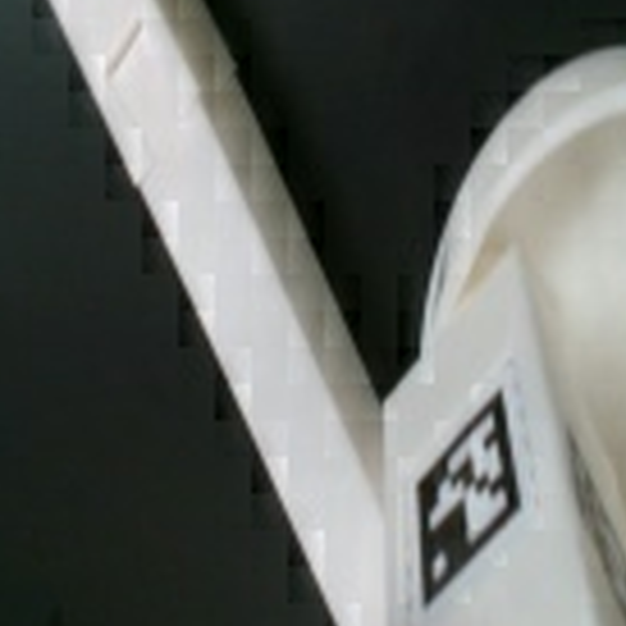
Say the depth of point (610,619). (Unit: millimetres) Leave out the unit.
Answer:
105
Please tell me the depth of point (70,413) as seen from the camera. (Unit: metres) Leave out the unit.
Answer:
0.229
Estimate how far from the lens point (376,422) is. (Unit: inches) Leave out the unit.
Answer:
7.8
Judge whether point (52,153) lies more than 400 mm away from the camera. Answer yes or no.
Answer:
no
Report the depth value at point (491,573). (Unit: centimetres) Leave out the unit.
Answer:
11.6
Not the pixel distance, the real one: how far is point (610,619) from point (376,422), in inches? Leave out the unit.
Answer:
3.8
